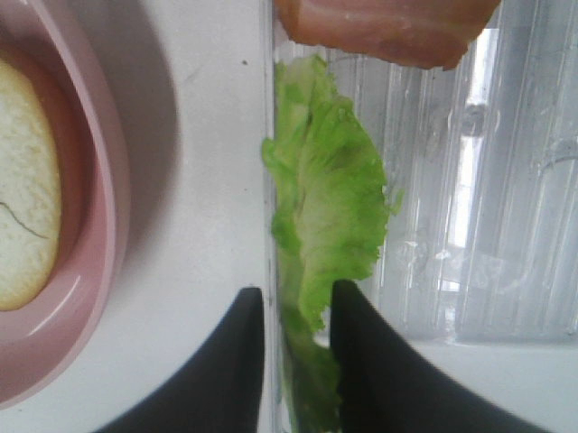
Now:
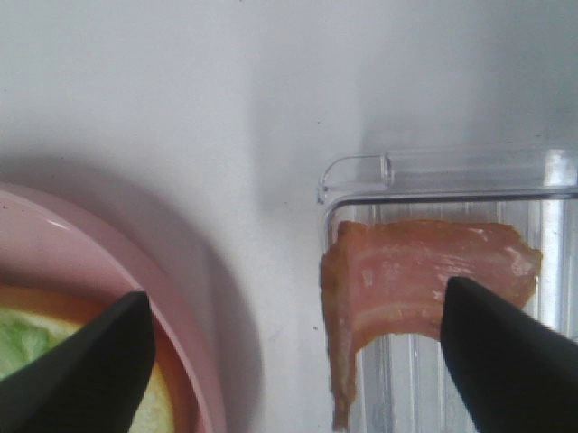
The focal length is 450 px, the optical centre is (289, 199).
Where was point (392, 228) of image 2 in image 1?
out of view
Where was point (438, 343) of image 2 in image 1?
[392, 71]
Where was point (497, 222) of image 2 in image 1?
out of view
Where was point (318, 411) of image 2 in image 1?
[244, 171]
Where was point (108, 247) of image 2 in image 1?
out of view
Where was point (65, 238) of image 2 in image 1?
out of view
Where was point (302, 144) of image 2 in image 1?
out of view
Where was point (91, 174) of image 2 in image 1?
out of view
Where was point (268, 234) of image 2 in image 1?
out of view
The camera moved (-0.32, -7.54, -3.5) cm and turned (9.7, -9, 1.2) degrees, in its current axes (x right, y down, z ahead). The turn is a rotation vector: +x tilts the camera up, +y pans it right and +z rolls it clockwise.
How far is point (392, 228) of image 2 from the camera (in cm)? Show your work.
Match in image 1: out of view, so can't triangulate
Depth: about 17.4 cm
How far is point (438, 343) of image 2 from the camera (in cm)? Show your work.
Match in image 1: (392, 71)
Lens distortion: small
Without the rotation = (392, 71) rotated by (-9.7, 9, -1.2) degrees = (463, 143)
Parallax in y = 143 - 343 = -200 px
Pixels from centre = 143 - 199 = -56 px
Depth = (focal length * move down - pixels from centre * move ahead) / parallax = (450 * (-7.54) - (-56) * (-3.5)) / (-200) = (-3393 - 196) / (-200) = -3589 / (-200) = 17.9 cm
